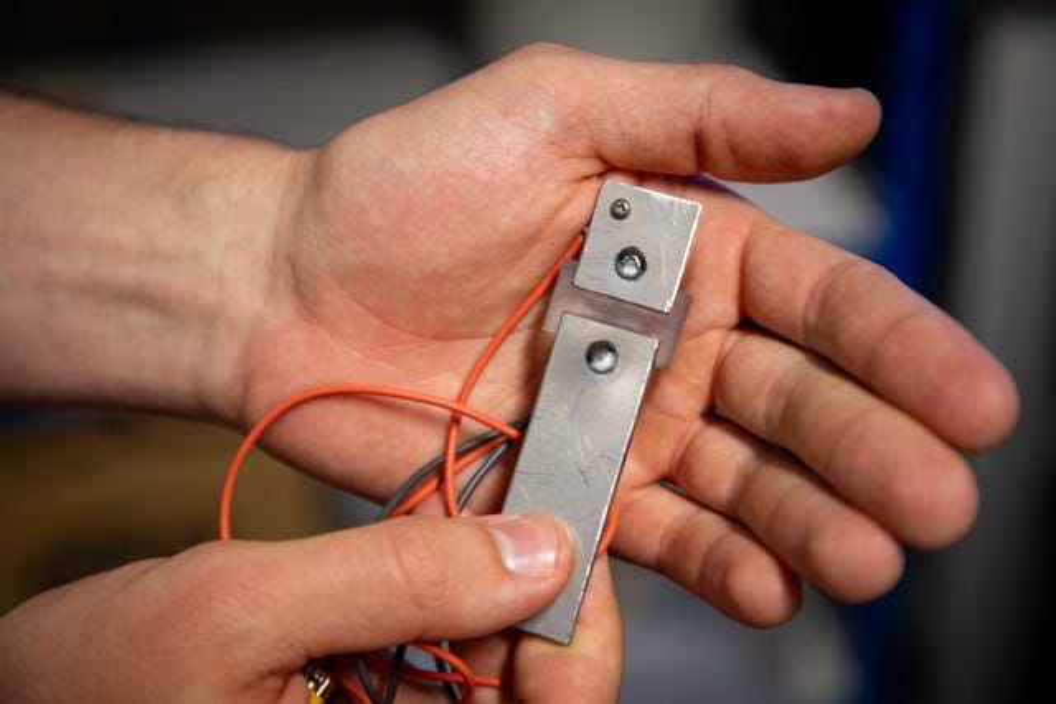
In the real world, the longest dimension of the metal load cell is about 10.0 cm.
The real width of the metal load cell is roughly 2.2 cm.
Seen from the camera, the metal load cell lies at a depth of 33.1 cm.
